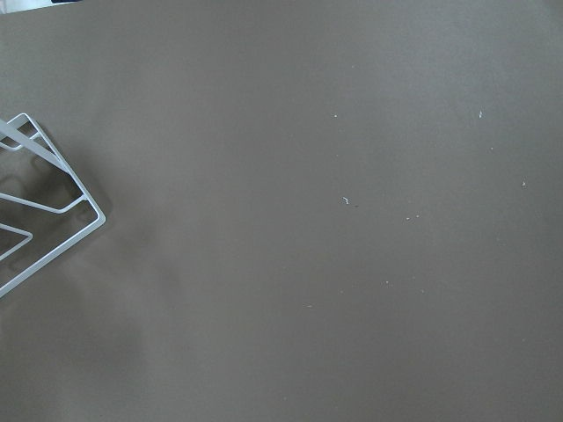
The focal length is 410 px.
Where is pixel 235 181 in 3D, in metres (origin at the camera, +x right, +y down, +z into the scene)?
(-0.045, -0.031, 0.394)

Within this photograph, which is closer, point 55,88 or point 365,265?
point 365,265

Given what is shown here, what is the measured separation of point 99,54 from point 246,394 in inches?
14.21

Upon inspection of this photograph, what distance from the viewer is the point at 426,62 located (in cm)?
42.5

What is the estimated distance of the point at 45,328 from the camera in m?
0.36

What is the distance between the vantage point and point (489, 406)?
35.9 centimetres

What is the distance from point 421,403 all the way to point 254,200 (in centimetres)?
23.5

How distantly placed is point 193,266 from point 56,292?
0.12 meters

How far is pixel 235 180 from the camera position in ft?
1.29

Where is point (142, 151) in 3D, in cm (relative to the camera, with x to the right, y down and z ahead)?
(-13.6, -6.0, 39.8)

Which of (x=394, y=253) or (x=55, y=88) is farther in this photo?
(x=55, y=88)

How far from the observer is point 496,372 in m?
0.36

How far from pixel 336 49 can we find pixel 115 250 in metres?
0.30

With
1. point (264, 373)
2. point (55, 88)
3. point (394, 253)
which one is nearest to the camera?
point (264, 373)

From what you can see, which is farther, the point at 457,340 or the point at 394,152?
the point at 394,152

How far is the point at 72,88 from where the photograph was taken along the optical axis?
1.345 ft

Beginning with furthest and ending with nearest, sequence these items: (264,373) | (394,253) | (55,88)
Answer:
(55,88) → (394,253) → (264,373)

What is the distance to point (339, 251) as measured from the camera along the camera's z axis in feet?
1.26

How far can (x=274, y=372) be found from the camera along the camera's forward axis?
1.183ft

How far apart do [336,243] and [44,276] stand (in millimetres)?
270

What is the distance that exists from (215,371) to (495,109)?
37.3cm

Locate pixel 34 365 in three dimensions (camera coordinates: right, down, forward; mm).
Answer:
(-217, 133, 357)

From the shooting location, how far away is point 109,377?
357mm
